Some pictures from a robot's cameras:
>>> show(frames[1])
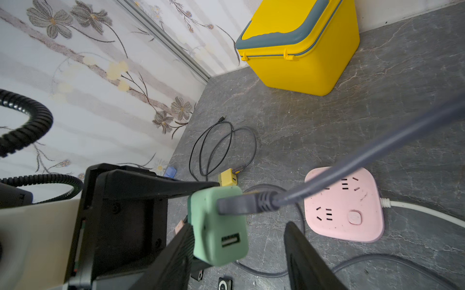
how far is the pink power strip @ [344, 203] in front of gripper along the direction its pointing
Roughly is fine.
110 millimetres more.
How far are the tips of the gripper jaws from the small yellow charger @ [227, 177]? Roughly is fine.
About 322 millimetres straight-line.
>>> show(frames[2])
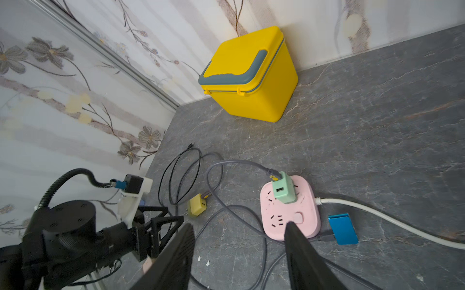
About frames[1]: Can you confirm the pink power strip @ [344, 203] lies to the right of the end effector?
yes
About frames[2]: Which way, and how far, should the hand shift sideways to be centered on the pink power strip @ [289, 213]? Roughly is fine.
Close to 91 millimetres right.
